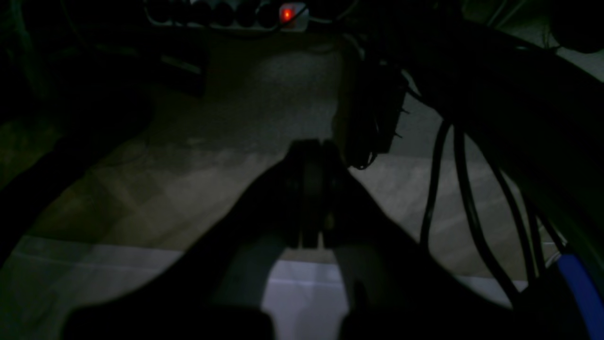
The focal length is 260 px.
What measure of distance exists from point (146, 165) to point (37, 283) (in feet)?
2.502

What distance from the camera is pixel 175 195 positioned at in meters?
0.937

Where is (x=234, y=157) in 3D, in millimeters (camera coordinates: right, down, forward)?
(-232, -48, 822)

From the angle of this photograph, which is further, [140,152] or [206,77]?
[140,152]

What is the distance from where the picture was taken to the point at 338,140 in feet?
2.501

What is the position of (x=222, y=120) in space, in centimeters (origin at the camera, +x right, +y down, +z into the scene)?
(-24.7, -15.0, 74.4)

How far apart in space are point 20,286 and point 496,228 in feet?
6.295

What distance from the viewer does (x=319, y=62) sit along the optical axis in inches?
24.88

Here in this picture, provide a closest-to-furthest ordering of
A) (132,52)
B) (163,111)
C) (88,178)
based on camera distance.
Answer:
(132,52) → (163,111) → (88,178)

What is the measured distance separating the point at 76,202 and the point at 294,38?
1040mm

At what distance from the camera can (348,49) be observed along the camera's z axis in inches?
24.04

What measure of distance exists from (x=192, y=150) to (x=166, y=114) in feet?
0.421

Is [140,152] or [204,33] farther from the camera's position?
[140,152]

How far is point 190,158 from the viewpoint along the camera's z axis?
83.4 cm

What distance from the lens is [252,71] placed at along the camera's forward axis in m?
0.654

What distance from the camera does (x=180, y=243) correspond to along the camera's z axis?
110.5 cm

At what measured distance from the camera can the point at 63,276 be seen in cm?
104.4
